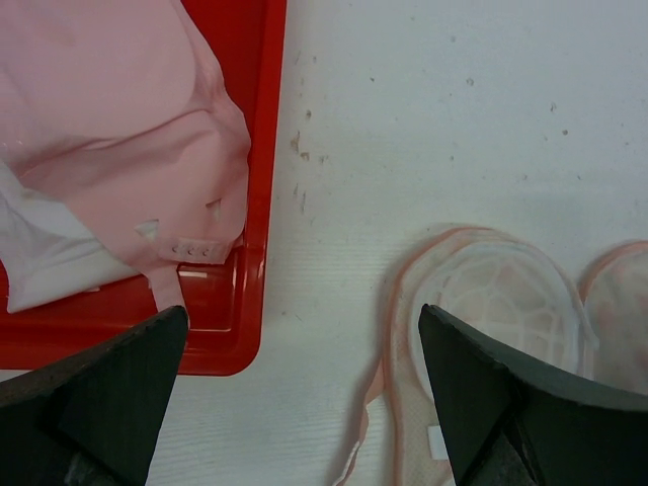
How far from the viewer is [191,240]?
0.276 metres

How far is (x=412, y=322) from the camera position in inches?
11.99

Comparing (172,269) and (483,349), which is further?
(172,269)

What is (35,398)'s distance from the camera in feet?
0.228

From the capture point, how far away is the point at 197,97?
0.943 ft

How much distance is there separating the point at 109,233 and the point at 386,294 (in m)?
0.210

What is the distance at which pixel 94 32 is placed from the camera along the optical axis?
253 mm

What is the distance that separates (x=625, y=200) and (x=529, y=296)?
150 mm

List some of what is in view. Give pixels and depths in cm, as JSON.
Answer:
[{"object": "pale pink bra", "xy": [123, 122], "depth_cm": 25.1}, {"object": "white garment", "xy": [41, 267], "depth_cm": 26.3}, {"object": "red tray", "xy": [258, 305], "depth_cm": 23.5}]

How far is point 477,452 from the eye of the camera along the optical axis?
0.319ft

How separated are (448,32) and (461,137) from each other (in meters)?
0.110

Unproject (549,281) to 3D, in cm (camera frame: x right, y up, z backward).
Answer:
(19.8, -3.2, -35.4)

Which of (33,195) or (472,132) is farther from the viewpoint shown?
(472,132)

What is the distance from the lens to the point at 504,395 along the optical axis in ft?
0.272

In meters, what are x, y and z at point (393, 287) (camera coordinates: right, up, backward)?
(0.052, -0.034, -0.329)

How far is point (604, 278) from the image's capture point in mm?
363

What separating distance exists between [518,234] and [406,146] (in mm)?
130

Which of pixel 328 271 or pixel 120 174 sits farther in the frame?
pixel 328 271
